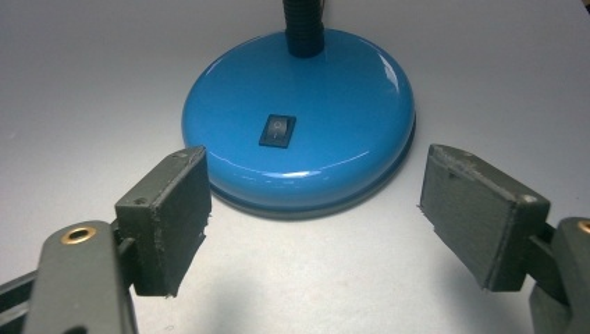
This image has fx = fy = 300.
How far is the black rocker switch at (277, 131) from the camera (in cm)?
16.2
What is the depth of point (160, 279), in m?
0.070
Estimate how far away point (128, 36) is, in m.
0.279
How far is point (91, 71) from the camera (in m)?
0.253
